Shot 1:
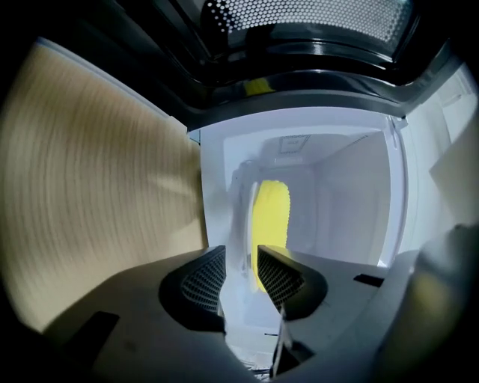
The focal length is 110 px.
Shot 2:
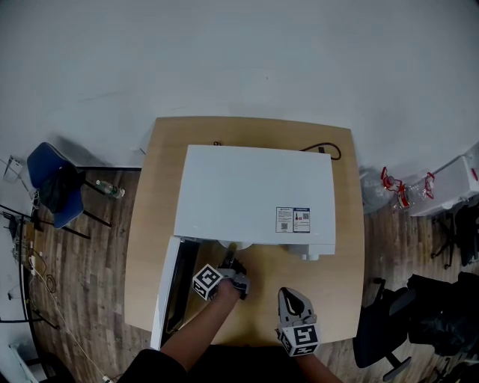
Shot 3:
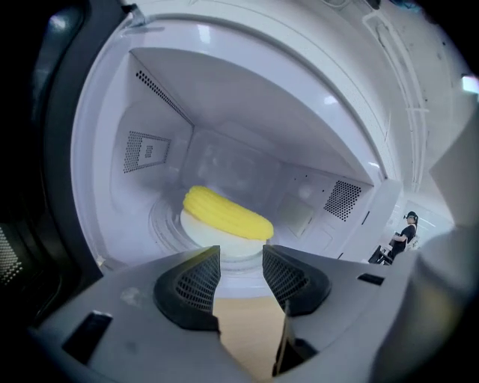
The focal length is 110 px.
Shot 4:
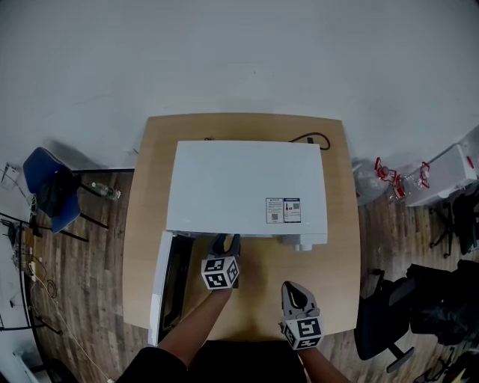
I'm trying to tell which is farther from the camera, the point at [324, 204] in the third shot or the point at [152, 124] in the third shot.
The point at [324, 204] in the third shot
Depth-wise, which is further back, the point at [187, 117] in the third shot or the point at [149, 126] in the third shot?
The point at [187, 117] in the third shot
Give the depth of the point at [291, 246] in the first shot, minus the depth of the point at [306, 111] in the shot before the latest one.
0.242 m
